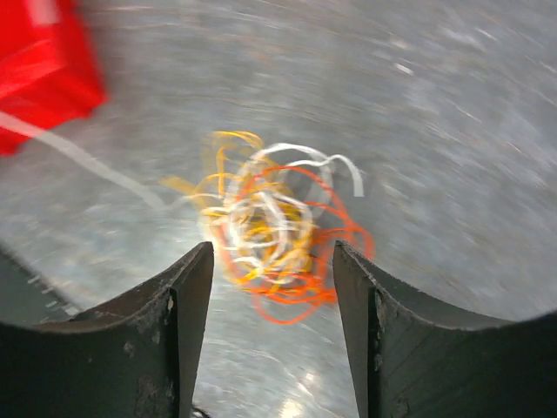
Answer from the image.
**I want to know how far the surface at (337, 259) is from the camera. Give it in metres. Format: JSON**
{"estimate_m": 0.141}

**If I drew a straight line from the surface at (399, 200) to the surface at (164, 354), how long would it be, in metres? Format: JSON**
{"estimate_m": 0.250}

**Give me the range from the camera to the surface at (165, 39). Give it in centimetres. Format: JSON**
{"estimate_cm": 34.1}

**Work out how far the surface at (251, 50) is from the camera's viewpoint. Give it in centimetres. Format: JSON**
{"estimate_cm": 32.6}

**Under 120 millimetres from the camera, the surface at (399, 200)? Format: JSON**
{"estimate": false}

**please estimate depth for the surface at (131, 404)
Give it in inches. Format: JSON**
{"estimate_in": 2.7}

